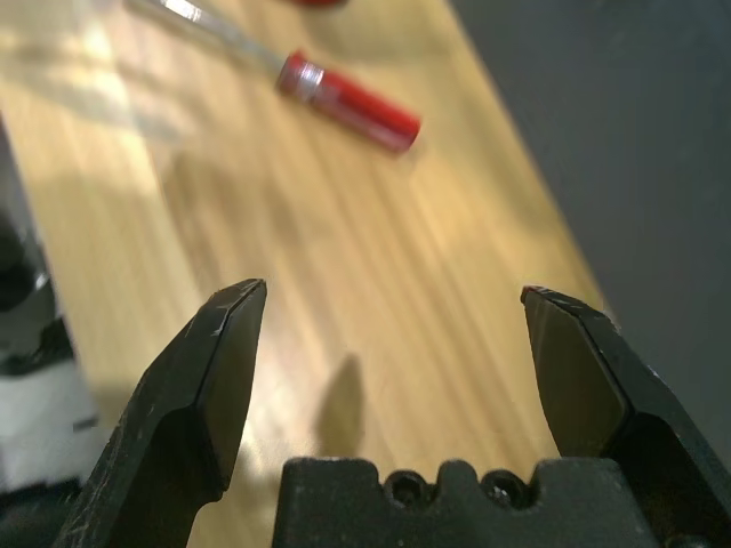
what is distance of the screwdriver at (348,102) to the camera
25.4cm
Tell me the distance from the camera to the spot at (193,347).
8.9cm
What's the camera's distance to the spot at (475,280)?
25.6cm
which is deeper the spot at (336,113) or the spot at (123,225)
the spot at (336,113)
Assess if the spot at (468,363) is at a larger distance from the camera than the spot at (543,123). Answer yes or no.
no
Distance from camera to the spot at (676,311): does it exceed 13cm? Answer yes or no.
yes
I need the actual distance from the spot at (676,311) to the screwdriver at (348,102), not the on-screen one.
22.0cm
